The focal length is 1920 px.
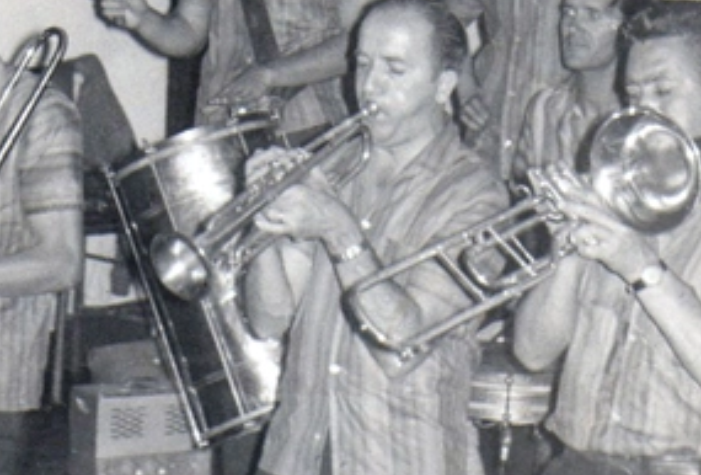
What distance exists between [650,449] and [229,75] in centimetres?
235

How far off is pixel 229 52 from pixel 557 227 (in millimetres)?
2267

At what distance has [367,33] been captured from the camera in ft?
11.8

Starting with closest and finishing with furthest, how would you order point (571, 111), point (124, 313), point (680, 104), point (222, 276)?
1. point (680, 104)
2. point (222, 276)
3. point (571, 111)
4. point (124, 313)

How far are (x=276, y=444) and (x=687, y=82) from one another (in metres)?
1.00

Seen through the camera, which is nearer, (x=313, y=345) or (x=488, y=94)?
(x=313, y=345)

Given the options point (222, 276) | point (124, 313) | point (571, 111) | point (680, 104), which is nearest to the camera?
point (680, 104)

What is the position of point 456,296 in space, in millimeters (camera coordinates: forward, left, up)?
(3534, -191, -108)

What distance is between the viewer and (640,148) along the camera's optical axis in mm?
3305

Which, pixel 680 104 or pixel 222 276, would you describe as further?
pixel 222 276

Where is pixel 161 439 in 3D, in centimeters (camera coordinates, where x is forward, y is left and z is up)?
(606, 60, -64)

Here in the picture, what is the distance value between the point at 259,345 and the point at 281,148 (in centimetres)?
58

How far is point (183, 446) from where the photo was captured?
6.09 meters

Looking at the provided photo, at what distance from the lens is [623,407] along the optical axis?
3.32 meters

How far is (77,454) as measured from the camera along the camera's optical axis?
19.9ft

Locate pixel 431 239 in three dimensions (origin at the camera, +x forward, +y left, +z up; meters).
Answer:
(3.54, -0.15, 0.00)

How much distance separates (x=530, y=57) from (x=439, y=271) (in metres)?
2.06

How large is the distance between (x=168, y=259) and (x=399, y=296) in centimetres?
57

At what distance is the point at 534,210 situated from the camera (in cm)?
342

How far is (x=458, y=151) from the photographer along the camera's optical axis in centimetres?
366

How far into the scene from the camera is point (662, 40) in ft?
11.0

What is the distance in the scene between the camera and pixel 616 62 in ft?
15.9

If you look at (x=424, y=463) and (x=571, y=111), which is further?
(x=571, y=111)
